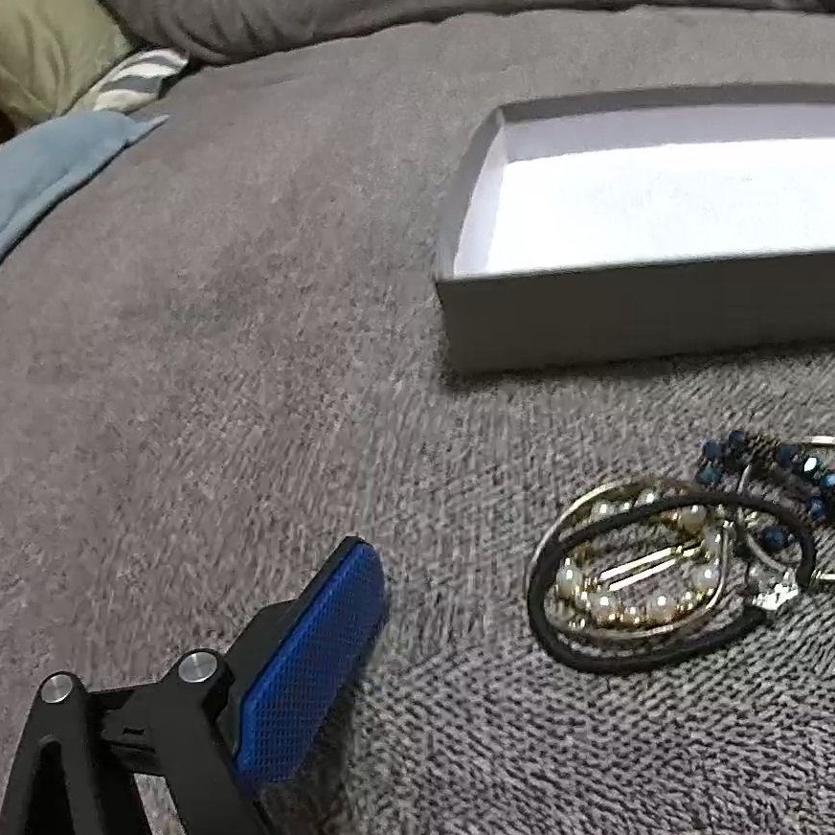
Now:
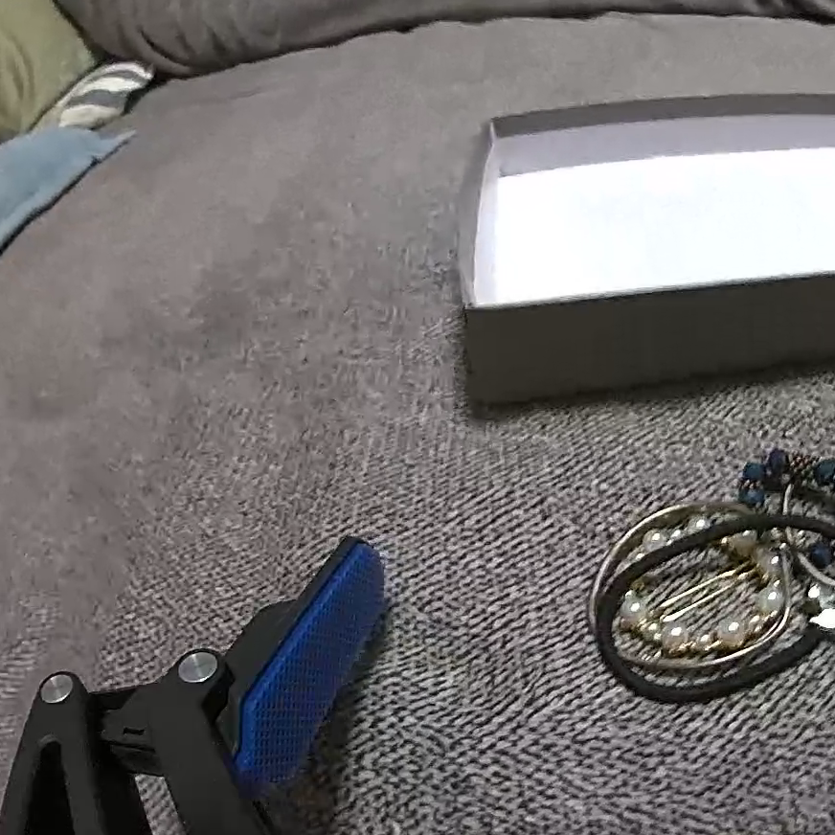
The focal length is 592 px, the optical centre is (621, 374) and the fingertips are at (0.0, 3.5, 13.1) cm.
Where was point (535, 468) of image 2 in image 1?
[494, 436]
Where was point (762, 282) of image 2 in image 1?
[745, 259]
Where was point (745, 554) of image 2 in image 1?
[693, 532]
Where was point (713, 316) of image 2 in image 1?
[692, 294]
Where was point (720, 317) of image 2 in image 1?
[699, 295]
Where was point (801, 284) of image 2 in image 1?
[787, 263]
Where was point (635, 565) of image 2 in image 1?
[577, 533]
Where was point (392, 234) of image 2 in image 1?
[397, 214]
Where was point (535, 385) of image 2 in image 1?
[510, 358]
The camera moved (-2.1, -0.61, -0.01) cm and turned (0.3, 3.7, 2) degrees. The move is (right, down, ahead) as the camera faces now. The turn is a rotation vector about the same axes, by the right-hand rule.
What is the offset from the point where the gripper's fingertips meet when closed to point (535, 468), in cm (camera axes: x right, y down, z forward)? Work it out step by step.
In image 1: (494, 436)
Lens distortion: small
Without the rotation = (494, 436) rotated by (-0.3, -3.7, -2) degrees = (456, 445)
Shift in x = 456 - 535 = -79 px
Pixels from centre = 456 - 621 = -165 px
Depth = (focal length * move right - pixels from centre * move ahead) / shift = (592 * (-2.1) - (-165) * (-0.01)) / (-79) = (-1243.2 - 1.65) / (-79) = -1244.85 / (-79) = 15.8 cm
Right of the camera = (x - centre x) * depth / focal length = (535 - 621) * 15.8 / 592 = -2.3 cm
Down from the camera = (y - centre y) * depth / focal length = (468 - 374) * 15.8 / 592 = 2.5 cm
From the fingertips = (right, down, depth) - fingertips = (-2.3, 2.5, 15.8) - (0.0, 3.5, 13.1) = (-2.3, -1.0, 2.7) cm
Between the fingers? no
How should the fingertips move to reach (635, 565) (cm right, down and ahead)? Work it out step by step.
In image 1: (577, 533)
Lens distortion: small
Without the rotation = (577, 533) rotated by (-0.3, -3.7, -2) degrees = (544, 540)
Shift in x = 544 - 635 = -91 px
Pixels from centre = 544 - 621 = -77 px
Depth = (focal length * move right - pixels from centre * move ahead) / shift = (592 * (-2.1) - (-77) * (-0.01)) / (-91) = (-1243.2 - 0.77) / (-91) = -1243.97 / (-91) = 13.7 cm
Right of the camera = (x - centre x) * depth / focal length = (635 - 621) * 13.7 / 592 = 0.3 cm
Down from the camera = (y - centre y) * depth / focal length = (565 - 374) * 13.7 / 592 = 4.4 cm
From the fingertips = (right, down, depth) - fingertips = (0.3, 4.4, 13.7) - (0.0, 3.5, 13.1) = (0.3, 0.9, 0.6) cm
Between the fingers? maybe
